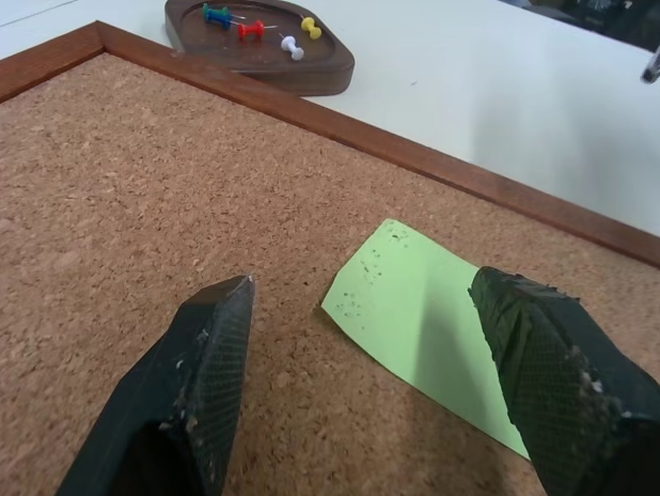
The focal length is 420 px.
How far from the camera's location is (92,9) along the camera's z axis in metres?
0.228

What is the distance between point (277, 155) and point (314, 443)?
0.335 feet

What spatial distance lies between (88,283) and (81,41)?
0.422 feet

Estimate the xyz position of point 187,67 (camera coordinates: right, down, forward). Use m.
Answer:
(-0.062, -0.078, 0.181)

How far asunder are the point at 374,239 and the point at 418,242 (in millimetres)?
16

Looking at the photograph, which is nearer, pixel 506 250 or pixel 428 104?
pixel 506 250

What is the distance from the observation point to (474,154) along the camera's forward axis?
0.687ft

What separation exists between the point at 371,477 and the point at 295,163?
0.351ft

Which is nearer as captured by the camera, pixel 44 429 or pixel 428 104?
pixel 44 429

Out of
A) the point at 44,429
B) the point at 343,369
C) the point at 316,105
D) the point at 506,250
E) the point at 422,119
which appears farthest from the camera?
the point at 422,119

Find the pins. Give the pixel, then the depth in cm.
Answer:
(253,28), 22.5 cm

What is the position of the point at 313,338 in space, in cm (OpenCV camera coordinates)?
(-0.4, 2.3, 10.8)

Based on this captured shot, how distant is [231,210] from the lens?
0.132m

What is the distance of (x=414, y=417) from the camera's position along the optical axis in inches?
3.92

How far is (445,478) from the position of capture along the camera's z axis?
9.2cm

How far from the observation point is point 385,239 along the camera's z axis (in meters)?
0.138

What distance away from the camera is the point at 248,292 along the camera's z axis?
102 millimetres

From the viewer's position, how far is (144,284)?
0.108m
